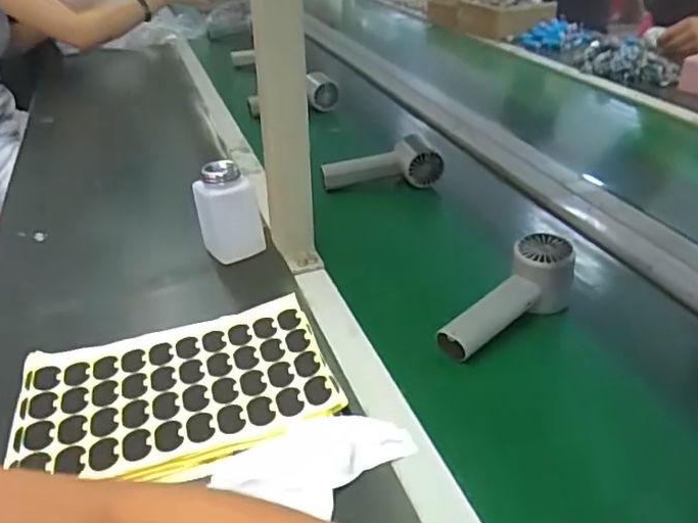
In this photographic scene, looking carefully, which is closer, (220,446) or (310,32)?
(220,446)

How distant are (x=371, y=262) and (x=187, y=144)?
634 millimetres

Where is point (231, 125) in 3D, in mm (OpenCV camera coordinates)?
(-190, -221, 1026)

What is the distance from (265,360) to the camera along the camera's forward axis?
51.5 cm

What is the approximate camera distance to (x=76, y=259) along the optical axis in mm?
735

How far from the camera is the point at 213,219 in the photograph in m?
0.654

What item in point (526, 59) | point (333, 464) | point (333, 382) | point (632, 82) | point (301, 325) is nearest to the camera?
point (333, 464)

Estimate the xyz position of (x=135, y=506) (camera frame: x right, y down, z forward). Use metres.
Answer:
(-0.090, 0.104, 0.269)

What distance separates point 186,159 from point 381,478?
3.760 ft

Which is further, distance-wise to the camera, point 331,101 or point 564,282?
point 331,101

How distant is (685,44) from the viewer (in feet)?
4.747

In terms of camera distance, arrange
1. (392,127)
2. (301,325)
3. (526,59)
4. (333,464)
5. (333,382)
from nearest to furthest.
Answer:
(333,464)
(333,382)
(301,325)
(392,127)
(526,59)

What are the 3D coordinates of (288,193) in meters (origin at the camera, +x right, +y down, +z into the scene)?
(-0.140, -0.159, 1.474)

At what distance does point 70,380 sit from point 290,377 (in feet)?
0.589

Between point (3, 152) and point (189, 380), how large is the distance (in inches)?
46.50

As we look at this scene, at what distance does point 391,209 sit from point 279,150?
567 mm

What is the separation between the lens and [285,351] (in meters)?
0.517

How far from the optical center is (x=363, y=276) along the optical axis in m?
1.058

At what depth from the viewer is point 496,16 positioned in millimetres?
1714

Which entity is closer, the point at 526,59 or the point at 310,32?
the point at 526,59

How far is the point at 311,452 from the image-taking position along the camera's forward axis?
1.410 ft

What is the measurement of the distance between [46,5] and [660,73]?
122.1 cm

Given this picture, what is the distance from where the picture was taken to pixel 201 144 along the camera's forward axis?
136.8 centimetres
